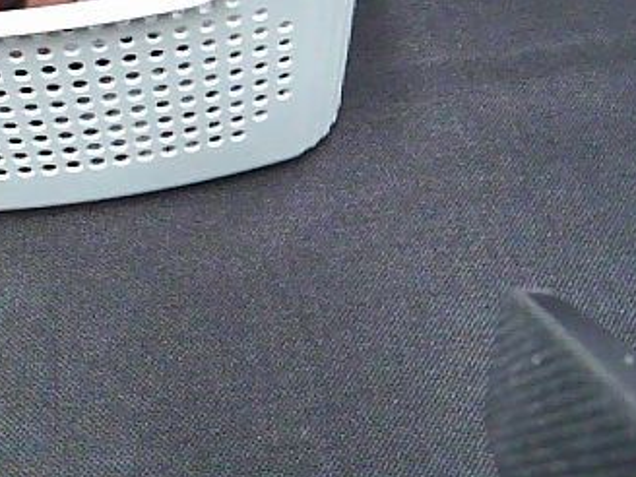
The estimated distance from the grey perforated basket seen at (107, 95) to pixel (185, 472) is 146 mm.
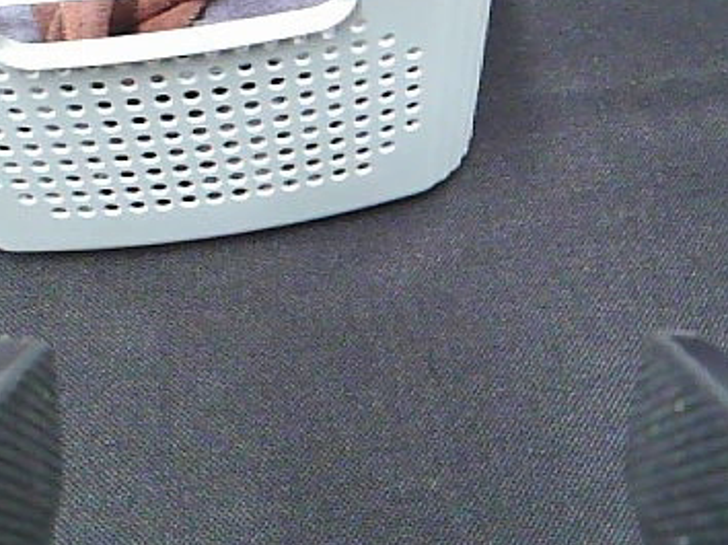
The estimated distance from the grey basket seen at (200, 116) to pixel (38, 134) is 58 mm.
